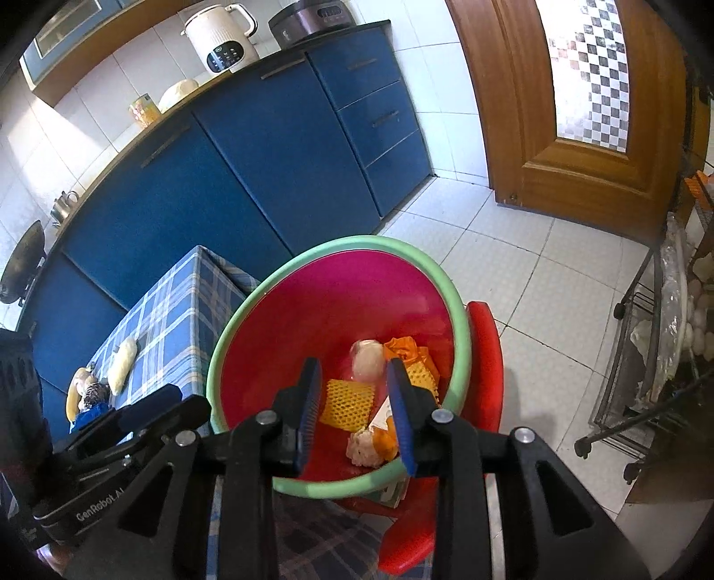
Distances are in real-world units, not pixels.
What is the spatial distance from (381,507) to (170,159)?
32.38 inches

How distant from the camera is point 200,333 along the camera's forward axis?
0.938 ft

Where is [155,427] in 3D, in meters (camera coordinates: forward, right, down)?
(0.104, -0.106, 0.070)

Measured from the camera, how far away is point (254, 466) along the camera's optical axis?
56 millimetres

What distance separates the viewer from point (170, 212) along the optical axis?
0.54 metres

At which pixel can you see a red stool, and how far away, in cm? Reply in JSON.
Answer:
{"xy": [484, 353], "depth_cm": 20.8}

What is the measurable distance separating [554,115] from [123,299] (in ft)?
4.27

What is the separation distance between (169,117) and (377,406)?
2.468 feet

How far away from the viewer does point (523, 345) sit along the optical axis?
0.63 m

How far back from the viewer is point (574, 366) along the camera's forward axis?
528 mm

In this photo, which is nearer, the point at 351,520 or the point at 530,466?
the point at 530,466

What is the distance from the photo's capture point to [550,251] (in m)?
0.74

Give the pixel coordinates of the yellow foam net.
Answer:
(347,404)

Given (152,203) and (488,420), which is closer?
(488,420)

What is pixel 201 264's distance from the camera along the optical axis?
398mm

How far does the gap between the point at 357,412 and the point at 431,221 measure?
2.770 ft

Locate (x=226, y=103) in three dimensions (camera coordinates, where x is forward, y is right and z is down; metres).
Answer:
(0.505, -0.326, -0.483)

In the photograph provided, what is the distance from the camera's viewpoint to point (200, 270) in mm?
382

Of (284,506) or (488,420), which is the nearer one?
(488,420)
